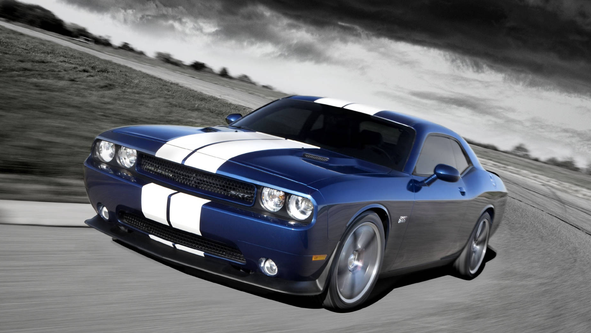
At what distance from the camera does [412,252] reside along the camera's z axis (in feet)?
14.9

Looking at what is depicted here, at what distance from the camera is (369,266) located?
4.10 m

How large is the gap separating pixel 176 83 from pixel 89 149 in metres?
13.7

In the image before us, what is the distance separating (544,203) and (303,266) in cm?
1223

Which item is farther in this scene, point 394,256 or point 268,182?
point 394,256

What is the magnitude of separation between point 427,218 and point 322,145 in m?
0.94

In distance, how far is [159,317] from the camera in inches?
129

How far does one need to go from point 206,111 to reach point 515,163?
1661 cm

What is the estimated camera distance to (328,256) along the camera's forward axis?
3.61 m

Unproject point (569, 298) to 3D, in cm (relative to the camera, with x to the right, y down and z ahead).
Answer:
(242, 116, 555)

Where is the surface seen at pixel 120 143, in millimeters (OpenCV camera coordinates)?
(-1103, -144, 4000)

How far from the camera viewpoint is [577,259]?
7.80 meters

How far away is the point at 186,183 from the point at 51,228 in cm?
150

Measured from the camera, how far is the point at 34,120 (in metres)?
9.02

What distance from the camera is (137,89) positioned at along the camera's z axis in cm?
1620

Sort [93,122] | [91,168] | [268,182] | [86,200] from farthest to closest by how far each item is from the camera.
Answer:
[93,122] → [86,200] → [91,168] → [268,182]

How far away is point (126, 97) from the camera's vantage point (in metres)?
14.4

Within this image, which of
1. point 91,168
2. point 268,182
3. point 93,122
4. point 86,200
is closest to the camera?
point 268,182

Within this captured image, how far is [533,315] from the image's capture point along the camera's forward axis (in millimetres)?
4779

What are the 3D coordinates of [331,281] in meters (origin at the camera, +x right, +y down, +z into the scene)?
(0.21, 0.68, 3.73)

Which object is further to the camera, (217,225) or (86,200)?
(86,200)

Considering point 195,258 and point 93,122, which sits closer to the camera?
point 195,258

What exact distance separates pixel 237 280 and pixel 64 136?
19.3 feet
